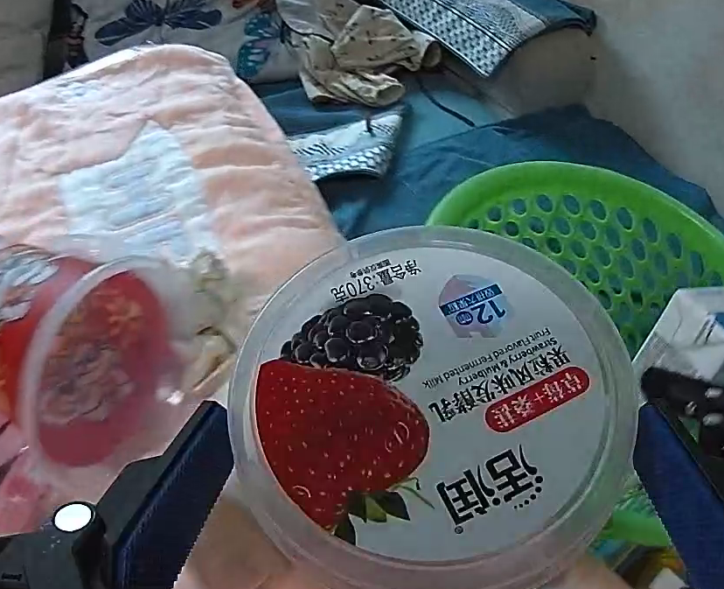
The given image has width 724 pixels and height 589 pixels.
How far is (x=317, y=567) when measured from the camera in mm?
101

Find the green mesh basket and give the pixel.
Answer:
(572, 207)

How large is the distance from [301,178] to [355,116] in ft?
1.906

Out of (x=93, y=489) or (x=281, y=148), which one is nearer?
(x=93, y=489)

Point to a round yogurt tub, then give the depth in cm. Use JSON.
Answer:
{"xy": [432, 391], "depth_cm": 10.9}

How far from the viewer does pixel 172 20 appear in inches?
36.53

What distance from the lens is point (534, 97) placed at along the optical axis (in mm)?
919

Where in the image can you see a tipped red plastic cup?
(56,356)

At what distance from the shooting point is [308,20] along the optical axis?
3.145 ft

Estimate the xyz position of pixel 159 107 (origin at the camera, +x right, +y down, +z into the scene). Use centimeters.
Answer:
(-16.9, -14.8, 40.0)

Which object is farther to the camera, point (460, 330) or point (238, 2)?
point (238, 2)

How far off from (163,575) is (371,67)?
1.007m

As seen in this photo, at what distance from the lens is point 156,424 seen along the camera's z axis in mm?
212

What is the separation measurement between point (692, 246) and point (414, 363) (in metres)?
0.339

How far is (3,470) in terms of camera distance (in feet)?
0.630

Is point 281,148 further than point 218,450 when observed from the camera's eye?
Yes

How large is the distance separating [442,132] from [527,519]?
868mm

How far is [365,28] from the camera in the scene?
3.140ft

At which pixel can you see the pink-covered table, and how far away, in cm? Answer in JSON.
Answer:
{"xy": [38, 172], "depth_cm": 34.7}

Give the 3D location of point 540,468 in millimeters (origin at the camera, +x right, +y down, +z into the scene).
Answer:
(35, 35, 99)

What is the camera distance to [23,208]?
0.323 meters

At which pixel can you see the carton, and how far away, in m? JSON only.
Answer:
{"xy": [712, 330], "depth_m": 0.212}
